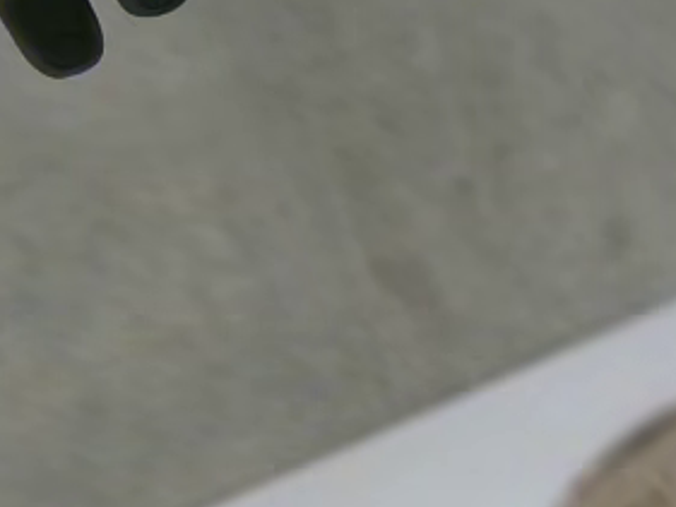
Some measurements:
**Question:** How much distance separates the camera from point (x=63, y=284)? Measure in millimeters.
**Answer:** 642 millimeters

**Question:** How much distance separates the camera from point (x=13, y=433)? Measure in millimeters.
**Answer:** 642 millimeters

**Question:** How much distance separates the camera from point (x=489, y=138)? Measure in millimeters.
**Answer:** 717 millimeters

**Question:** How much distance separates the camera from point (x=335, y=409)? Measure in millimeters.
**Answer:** 702 millimeters

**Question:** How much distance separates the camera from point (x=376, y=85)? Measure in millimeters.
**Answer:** 689 millimeters

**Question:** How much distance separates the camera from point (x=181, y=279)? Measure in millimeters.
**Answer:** 663 millimeters

